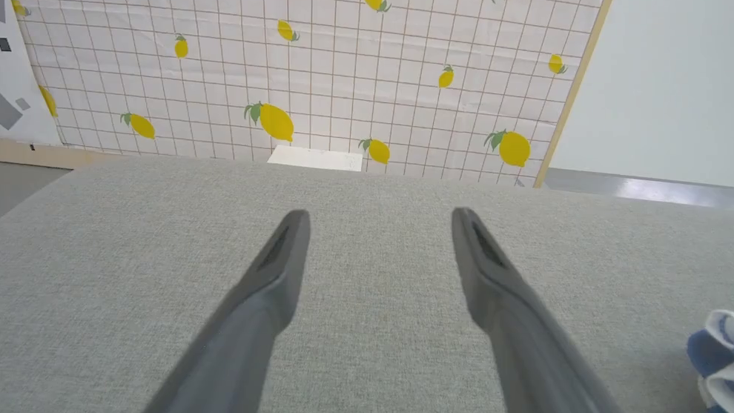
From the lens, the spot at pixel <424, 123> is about 85.9 cm away.
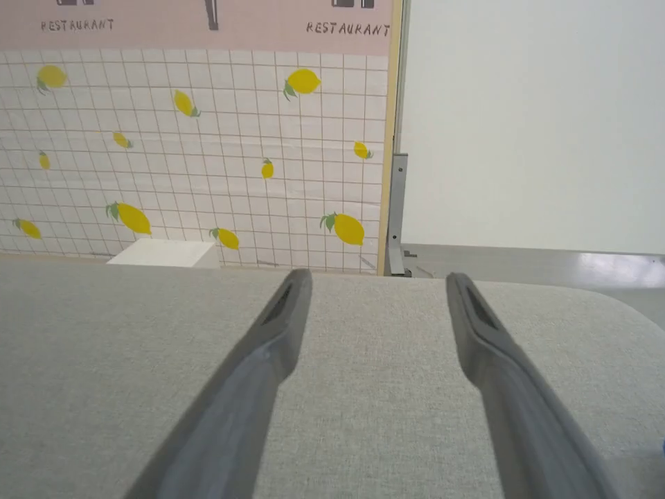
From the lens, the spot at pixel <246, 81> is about 77.8 cm away.
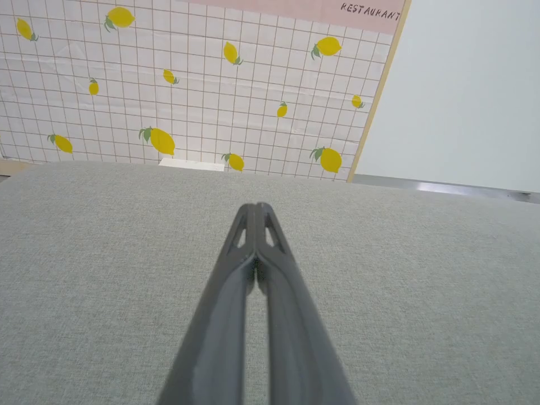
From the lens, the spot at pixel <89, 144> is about 87.4 cm away.
